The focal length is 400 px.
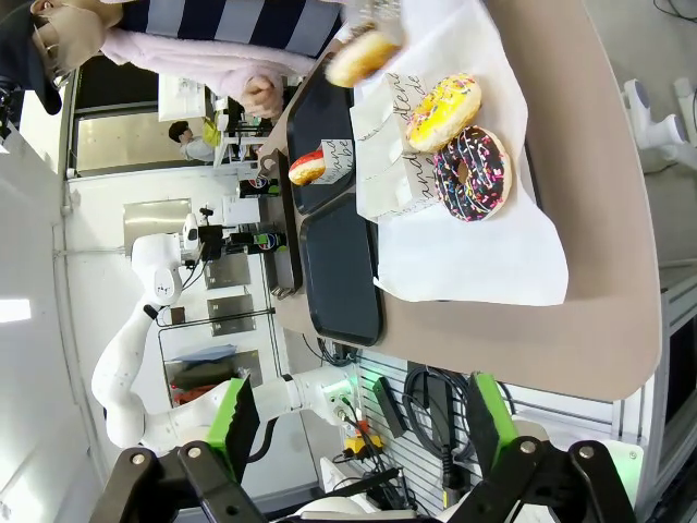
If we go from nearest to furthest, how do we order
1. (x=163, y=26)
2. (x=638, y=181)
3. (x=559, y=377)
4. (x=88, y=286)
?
(x=638, y=181) < (x=559, y=377) < (x=163, y=26) < (x=88, y=286)

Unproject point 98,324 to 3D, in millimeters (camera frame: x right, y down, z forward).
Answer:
(-1874, 386, 2643)

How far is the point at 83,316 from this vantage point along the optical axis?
8.561ft

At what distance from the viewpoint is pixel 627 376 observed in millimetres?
256

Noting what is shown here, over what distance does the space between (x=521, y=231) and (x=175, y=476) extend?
30.5 cm

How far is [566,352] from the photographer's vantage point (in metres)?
0.313

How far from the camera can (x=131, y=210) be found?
267.0 cm

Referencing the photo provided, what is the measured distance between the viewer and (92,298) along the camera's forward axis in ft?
8.621

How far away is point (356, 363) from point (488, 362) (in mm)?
383

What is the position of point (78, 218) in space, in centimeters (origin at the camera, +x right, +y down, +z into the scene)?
(-202.1, -42.4, 256.4)

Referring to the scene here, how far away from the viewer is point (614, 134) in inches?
9.59

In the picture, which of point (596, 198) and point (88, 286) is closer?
point (596, 198)

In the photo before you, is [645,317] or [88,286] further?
[88,286]

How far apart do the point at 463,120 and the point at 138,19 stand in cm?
70.7

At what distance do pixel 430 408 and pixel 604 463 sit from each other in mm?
553

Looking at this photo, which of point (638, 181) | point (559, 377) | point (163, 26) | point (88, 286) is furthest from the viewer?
point (88, 286)

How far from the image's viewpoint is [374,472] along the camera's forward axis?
2.419 feet

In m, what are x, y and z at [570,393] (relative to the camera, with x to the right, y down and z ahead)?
(0.206, 0.109, 0.309)

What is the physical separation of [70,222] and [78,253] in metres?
0.251

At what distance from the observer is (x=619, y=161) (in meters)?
0.245

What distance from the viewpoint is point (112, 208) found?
2.636 m

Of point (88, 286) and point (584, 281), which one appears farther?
point (88, 286)

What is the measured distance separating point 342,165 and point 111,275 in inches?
106.84
